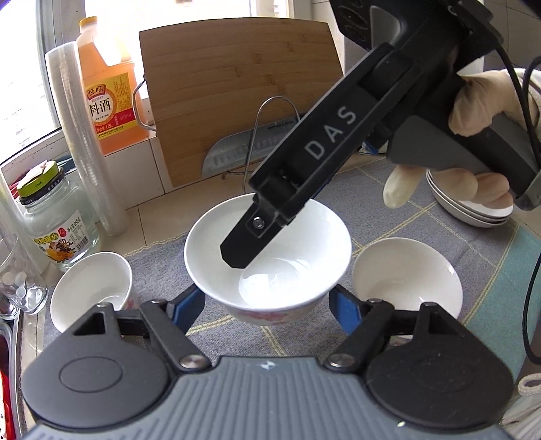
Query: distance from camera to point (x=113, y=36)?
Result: 259 millimetres
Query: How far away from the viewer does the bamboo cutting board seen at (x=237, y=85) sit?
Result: 332 millimetres
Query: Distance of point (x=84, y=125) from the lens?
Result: 246 millimetres
